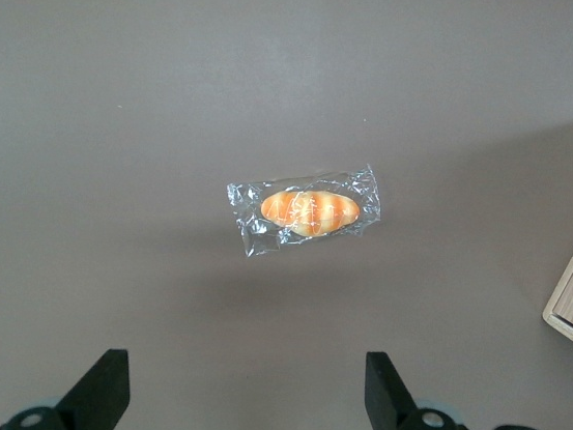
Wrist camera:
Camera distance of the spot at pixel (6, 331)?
About 55.6cm
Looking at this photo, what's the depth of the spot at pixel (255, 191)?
About 52.2cm
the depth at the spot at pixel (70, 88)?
About 49.3cm
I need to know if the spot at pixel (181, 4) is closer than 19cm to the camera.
No
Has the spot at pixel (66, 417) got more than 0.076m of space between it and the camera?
Yes
